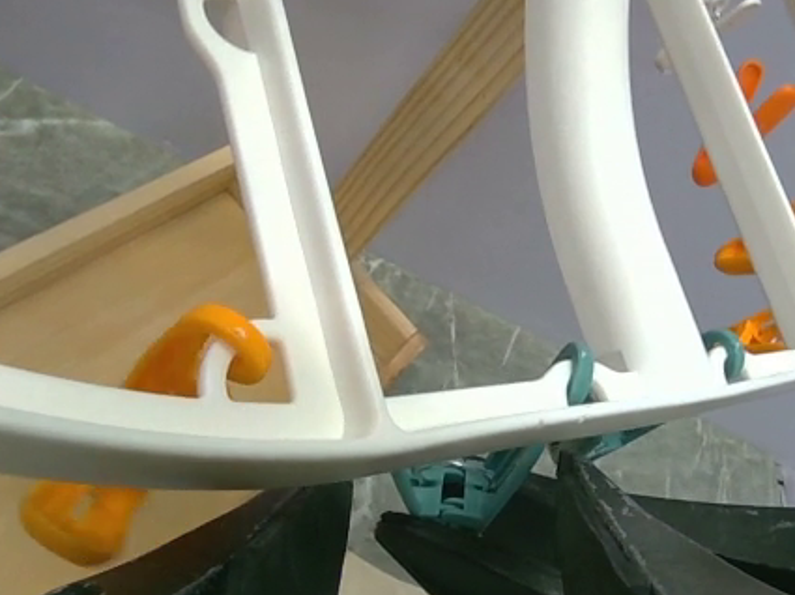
**Question:** With 0.02 m more along my pointing direction, would I still be short of the teal clothespin at (457, 493)?
**Answer:** no

**Question:** Is the teal clothespin at (457, 493) on the gripper's line, within 0.037 m?
**Answer:** yes

